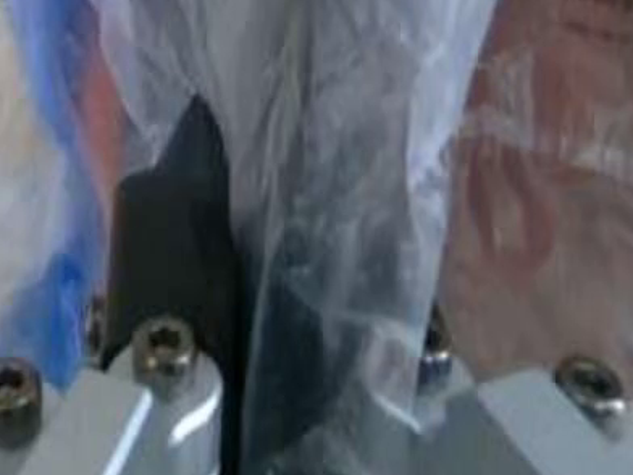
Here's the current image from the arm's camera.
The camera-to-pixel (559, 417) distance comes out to 90 millimetres.
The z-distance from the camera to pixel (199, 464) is 96 millimetres.
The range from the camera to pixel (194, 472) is 95 millimetres.
